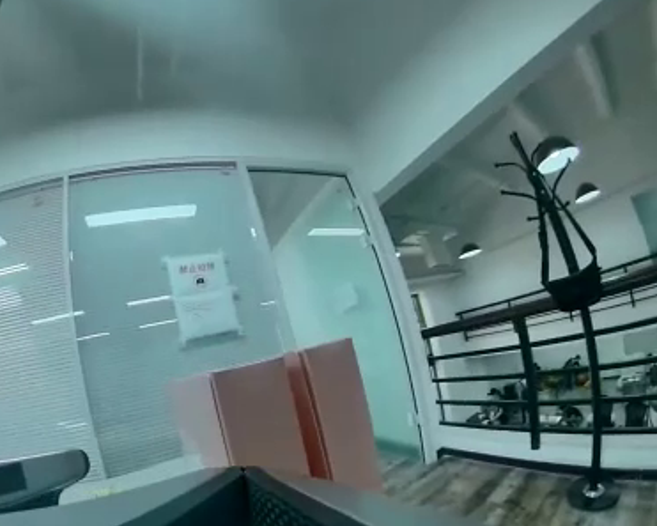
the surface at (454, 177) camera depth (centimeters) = 300.5
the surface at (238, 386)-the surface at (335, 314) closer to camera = surface at (238, 386)
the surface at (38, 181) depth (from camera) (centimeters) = 100.0
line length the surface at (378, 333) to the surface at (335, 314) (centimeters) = 40.7
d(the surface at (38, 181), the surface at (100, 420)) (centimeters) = 144.9
